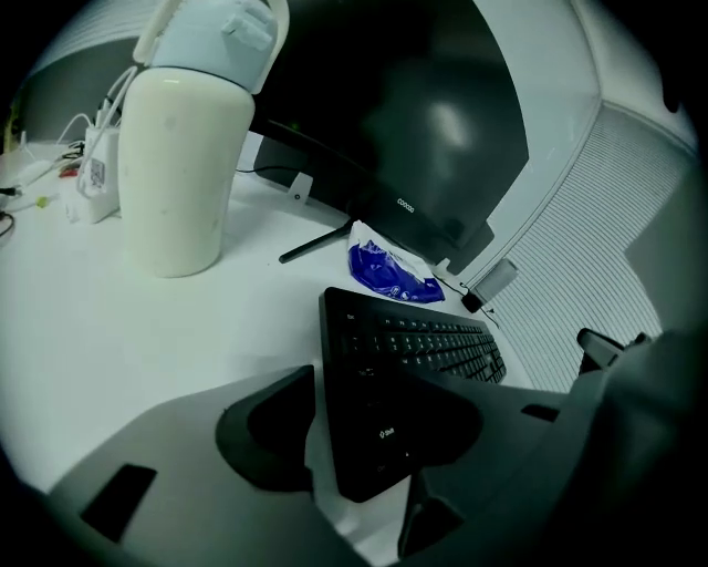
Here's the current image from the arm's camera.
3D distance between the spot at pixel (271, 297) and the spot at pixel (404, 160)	22.9 cm
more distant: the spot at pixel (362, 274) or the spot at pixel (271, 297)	the spot at pixel (362, 274)
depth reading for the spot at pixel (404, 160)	18.6 cm
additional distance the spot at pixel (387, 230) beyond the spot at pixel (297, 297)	29.2 cm
